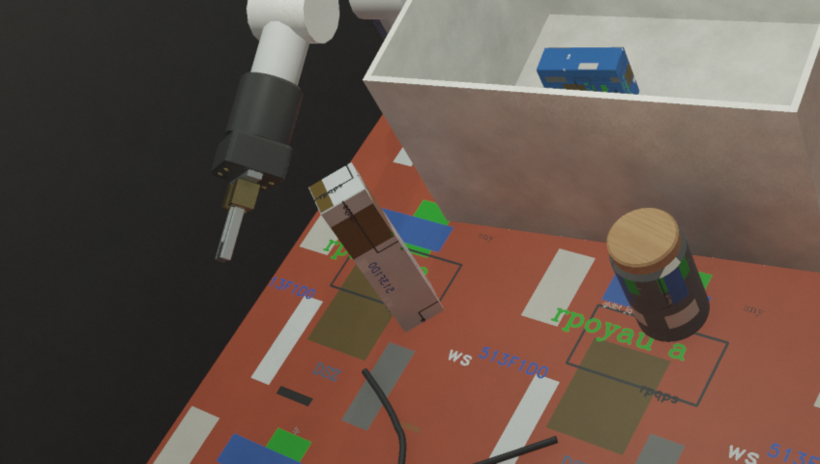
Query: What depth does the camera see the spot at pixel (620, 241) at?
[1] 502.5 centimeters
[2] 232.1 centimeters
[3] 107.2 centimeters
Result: 3
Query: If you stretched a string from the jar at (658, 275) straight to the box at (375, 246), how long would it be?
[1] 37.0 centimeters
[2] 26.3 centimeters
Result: 2
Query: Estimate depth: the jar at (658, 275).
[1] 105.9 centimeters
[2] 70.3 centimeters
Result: 1
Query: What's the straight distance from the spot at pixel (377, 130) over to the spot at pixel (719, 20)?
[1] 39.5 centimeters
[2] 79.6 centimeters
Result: 1
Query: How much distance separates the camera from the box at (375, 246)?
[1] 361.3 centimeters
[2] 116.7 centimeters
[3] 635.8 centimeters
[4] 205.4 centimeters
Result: 2
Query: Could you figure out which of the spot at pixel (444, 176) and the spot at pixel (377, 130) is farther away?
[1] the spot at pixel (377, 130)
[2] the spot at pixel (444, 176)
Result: 1
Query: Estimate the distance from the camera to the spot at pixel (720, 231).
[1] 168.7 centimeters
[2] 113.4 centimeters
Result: 2
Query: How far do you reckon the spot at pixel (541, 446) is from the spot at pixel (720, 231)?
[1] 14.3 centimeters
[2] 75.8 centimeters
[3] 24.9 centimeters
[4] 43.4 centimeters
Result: 3
